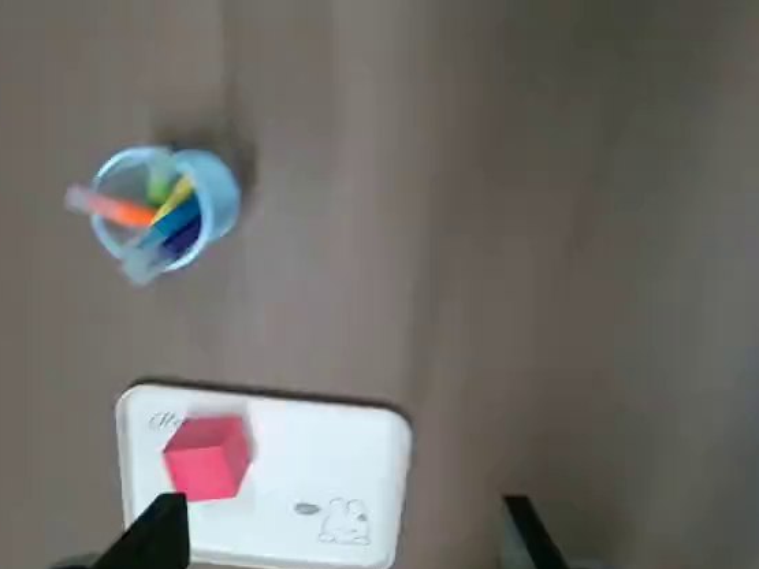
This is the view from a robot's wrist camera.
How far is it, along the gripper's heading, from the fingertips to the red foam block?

About 33.4 cm

